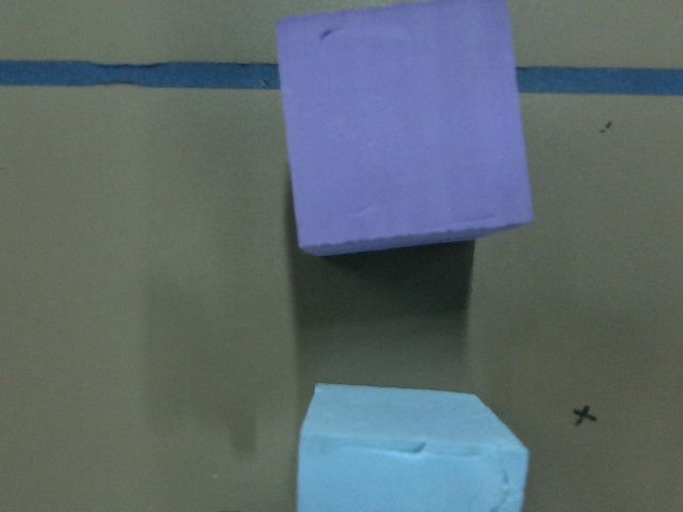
Query: Depth reading at point (392,65)? Answer in inches.
Result: Around 4.9 inches
Query: How far back from the lens is point (616,47)? Answer in inches.
Result: Around 7.2 inches
Query: Depth estimate for point (603,335), please. Answer in inches.
Result: Around 7.1 inches
Query: From where this photo was taken, how far away is point (369,440)? Answer in inches.
Result: Around 4.7 inches
Query: what depth is point (29,380) at
Answer in inches.
Result: Around 7.1 inches
Query: Does point (268,398) fall at a range of less than 20 inches from the camera? Reply YES or NO.
Result: YES
Query: Straight-line distance, point (29,380) to point (268,398)? Answer in inches.
Result: Around 3.5 inches
